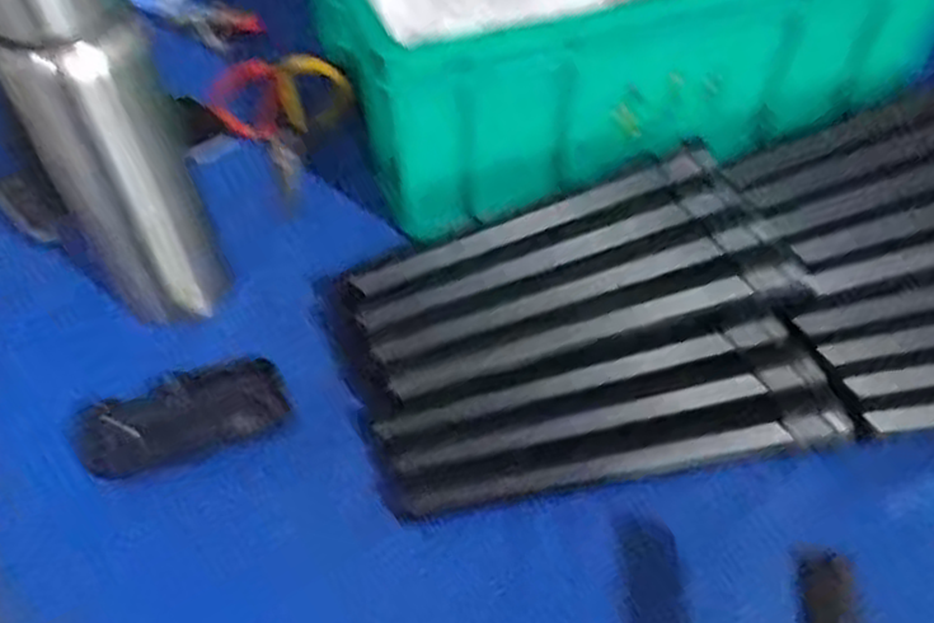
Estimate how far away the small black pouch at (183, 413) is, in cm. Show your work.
Edge pixels: (76, 453), (284, 384)
Actual size ~ 12.5 cm
Size in pixels = sqrt((284 - 76)**2 + (453 - 384)**2) = 219 px
Focal length ~ 840 px
Distance = focal length * actual size / size in pixels = 840 * 12.5 / 219 = 47.9 cm
